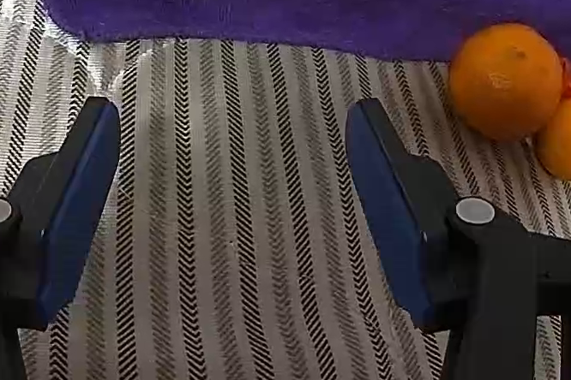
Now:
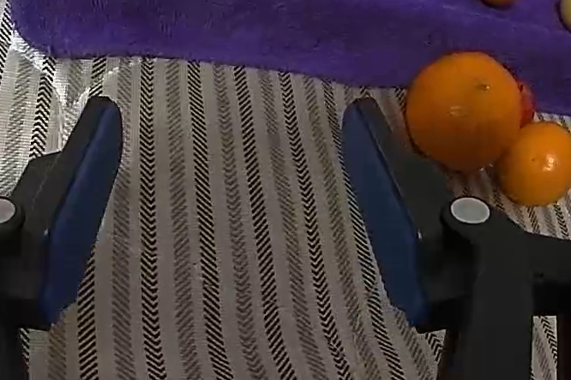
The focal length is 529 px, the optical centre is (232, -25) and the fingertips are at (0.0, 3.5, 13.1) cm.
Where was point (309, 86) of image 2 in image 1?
[343, 64]
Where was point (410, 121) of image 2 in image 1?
[450, 92]
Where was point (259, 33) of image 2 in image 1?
[289, 10]
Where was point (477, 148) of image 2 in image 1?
[517, 119]
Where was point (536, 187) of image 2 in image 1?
out of view
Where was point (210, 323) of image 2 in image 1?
[247, 307]
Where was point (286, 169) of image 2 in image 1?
[322, 148]
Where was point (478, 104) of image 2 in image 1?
[517, 74]
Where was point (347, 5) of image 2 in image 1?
out of view
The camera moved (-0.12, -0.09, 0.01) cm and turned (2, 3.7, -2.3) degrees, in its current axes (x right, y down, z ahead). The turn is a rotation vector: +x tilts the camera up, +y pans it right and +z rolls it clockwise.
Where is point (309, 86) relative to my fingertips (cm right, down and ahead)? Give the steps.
In image 1: (343, 64)
Lens distortion: small
With the camera's turn undone = (343, 64) rotated by (-2, -3.7, 2.3) degrees = (304, 86)
Shift in x = 304 − 309 = -5 px, too small to triangulate
Depth by eye ≈ 17.8 cm
Right of the camera = (x − centre x) × depth / focal length = (309 − 232) × 17.8 / 529 = 2.6 cm
Down from the camera = (y − centre y) × depth / focal length = (86 − (-25)) × 17.8 / 529 = 3.7 cm
Offset = (right, down, depth) − fingertips = (2.6, 3.7, 17.8) − (0.0, 3.5, 13.1) = (2.6, 0.2, 4.7) cm
Is that point where the fingertips would close? no
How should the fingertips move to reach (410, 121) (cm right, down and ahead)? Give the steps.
In image 1: (450, 92)
Lens distortion: too large to triangulate
Depth by eye ≈ 16.3 cm
Right of the camera ≈ 5.9 cm
Down from the camera ≈ 4.9 cm
Offset = (right, down, depth) − fingertips = (5.9, 4.9, 16.3) − (0.0, 3.5, 13.1) = (5.9, 1.4, 3.2) cm
Is that point where the fingertips would close? no
